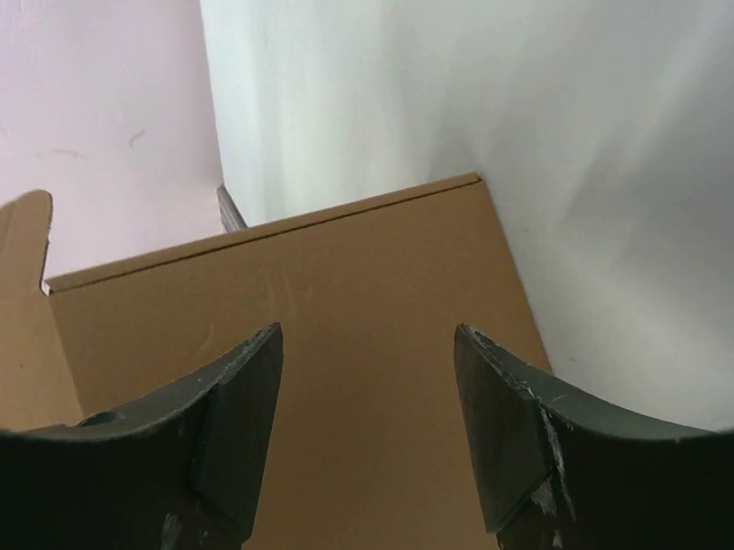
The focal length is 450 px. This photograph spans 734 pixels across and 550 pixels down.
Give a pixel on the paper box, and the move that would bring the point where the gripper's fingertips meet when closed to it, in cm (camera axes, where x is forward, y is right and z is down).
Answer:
(344, 298), offset (3.5, -1.0, -0.8)

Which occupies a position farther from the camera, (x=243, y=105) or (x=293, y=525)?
(x=243, y=105)

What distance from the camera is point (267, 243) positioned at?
0.177 m

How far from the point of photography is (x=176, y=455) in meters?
0.068

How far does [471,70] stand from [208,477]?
192mm

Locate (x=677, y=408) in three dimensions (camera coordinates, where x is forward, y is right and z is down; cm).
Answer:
(15.9, 10.9, 4.7)

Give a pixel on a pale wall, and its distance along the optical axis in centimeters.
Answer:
[103,103], 64.1 centimeters

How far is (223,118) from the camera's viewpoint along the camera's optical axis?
25.96 inches

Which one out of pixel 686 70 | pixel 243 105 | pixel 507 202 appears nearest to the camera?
pixel 686 70

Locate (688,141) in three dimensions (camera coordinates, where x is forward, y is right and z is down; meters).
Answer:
(0.132, 0.094, -0.041)

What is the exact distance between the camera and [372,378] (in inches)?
7.26

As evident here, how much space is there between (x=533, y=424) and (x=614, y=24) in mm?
134

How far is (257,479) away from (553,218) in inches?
5.77

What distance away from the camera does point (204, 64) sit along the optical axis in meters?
0.668

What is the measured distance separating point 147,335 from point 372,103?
7.79 inches

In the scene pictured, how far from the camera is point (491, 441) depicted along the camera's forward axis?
0.102m

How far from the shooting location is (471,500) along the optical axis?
0.624 feet

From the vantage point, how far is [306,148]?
0.401 metres

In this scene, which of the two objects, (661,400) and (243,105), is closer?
(661,400)
